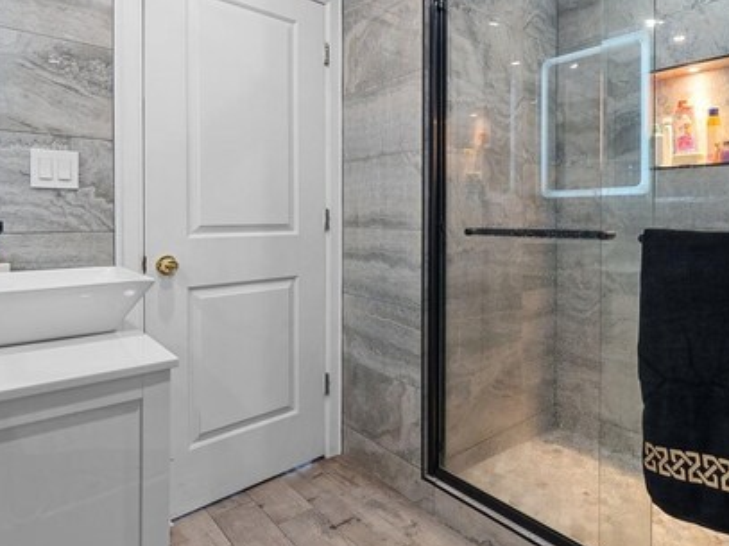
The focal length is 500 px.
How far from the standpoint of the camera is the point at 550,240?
79.5 inches

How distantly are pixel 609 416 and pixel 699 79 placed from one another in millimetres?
1366

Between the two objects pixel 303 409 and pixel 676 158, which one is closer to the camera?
pixel 676 158

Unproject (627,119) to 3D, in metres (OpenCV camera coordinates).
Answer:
(0.79, -0.46, 1.37)

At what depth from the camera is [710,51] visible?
167cm

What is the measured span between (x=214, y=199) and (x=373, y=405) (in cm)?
105

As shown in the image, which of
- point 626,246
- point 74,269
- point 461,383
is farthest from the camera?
point 461,383

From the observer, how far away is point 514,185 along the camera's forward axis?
204 cm

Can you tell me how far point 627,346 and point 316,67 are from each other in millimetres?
1663

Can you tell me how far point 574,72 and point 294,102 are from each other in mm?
1208

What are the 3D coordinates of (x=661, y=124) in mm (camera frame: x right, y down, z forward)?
(1219, -609, 1851)

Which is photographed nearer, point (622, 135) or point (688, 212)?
point (622, 135)

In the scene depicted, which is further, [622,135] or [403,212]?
[403,212]

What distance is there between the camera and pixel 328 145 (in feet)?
7.27

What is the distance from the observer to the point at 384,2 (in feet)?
6.52

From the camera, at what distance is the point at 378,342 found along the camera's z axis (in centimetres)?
211

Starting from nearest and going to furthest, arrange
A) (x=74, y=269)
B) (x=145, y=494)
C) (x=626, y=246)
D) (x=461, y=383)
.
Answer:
(x=145, y=494) → (x=626, y=246) → (x=74, y=269) → (x=461, y=383)

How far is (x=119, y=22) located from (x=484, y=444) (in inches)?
80.7

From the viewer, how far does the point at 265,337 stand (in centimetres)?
213

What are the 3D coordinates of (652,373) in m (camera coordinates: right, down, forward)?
(0.62, 0.22, 1.00)

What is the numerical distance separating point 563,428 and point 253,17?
214cm

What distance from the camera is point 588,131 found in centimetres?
191

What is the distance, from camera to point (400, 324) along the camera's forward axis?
1.99 m
